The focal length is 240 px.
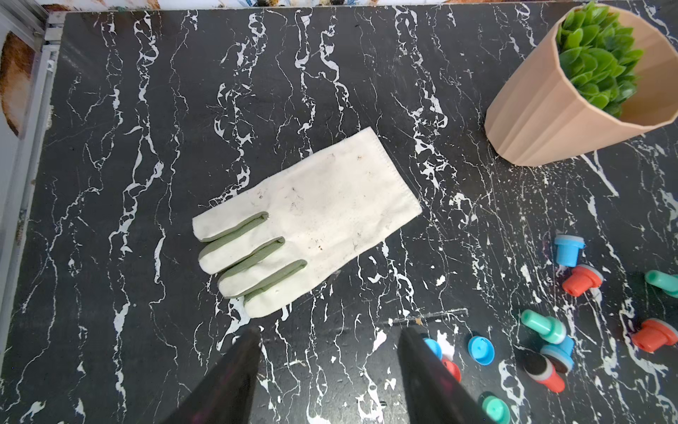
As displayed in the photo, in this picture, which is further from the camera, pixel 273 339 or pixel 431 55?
pixel 431 55

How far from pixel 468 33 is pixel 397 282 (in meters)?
0.40

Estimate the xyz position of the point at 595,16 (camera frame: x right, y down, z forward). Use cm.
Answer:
(26.3, -17.7, 23.5)

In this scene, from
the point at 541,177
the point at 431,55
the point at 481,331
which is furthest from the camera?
the point at 431,55

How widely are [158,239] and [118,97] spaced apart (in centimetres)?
19.6

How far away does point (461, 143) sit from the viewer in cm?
33.6

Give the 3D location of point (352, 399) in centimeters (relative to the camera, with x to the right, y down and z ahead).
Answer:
(2.3, 19.1, 25.1)

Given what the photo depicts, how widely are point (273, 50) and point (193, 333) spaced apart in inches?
14.31

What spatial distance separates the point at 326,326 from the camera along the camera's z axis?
0.873 ft

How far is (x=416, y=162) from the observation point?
0.32m

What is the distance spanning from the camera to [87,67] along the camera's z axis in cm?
32.3

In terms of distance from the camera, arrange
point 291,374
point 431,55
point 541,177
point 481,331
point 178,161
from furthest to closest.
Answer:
point 431,55, point 541,177, point 178,161, point 481,331, point 291,374

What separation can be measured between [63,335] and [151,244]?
0.12 m

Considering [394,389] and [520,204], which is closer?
[394,389]

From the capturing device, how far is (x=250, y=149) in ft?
1.02

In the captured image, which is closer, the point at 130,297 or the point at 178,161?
the point at 130,297

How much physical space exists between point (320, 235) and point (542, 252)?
287 mm

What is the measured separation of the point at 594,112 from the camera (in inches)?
8.42

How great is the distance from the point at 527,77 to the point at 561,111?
5.3 cm

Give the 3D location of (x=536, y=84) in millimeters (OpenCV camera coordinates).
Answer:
(213, -119, 246)

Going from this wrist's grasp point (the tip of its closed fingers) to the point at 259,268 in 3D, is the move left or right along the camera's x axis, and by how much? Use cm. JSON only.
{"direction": "left", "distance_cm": 8.0}

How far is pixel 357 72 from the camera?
35.3 cm

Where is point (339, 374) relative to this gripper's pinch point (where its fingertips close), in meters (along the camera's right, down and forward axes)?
(0.009, 0.118, 0.161)

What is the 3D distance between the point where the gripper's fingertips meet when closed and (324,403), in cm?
20.9

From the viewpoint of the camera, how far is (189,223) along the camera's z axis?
283mm

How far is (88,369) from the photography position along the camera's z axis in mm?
241

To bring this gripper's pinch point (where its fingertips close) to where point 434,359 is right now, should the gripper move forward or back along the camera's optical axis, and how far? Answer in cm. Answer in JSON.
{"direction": "back", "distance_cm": 2.0}
